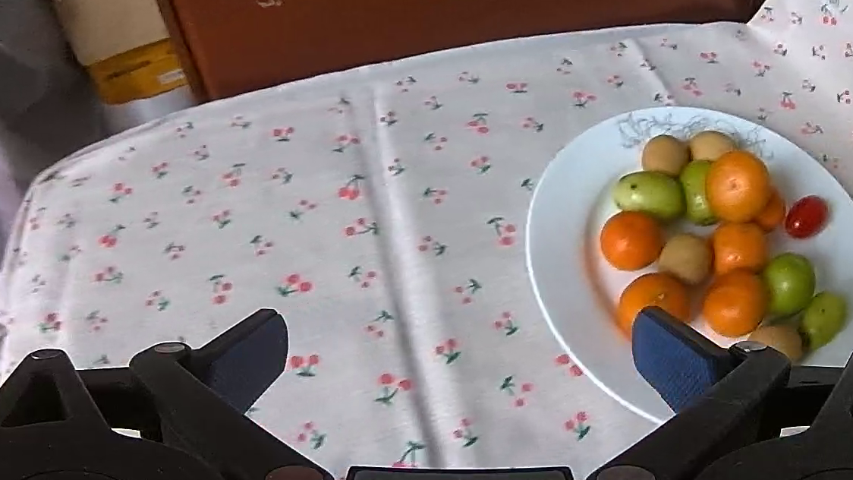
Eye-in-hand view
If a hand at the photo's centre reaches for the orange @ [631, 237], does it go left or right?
right
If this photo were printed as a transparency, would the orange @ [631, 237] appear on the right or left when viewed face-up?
right
